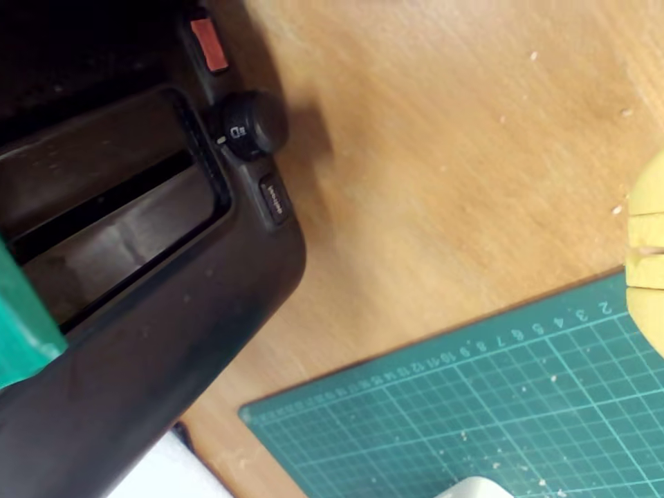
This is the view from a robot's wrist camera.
Please compute the straight-line distance between the surface at (267, 220) and the surface at (97, 429).
(A) 5.8 in
(B) 2.8 in
Answer: (A) 5.8 in
Find the distance between the surface at (62, 389) and the camera.
(A) 4.4 in
(B) 8.0 in
Answer: (B) 8.0 in
What's the depth to the surface at (97, 429)?
(A) 8.6 in
(B) 3.9 in
(C) 12.6 in
(D) 5.8 in
Answer: (A) 8.6 in
Depth of the surface at (197, 67) from the viewer?
(A) 11.2 in
(B) 18.1 in
(C) 7.0 in
(D) 29.2 in
Answer: (A) 11.2 in
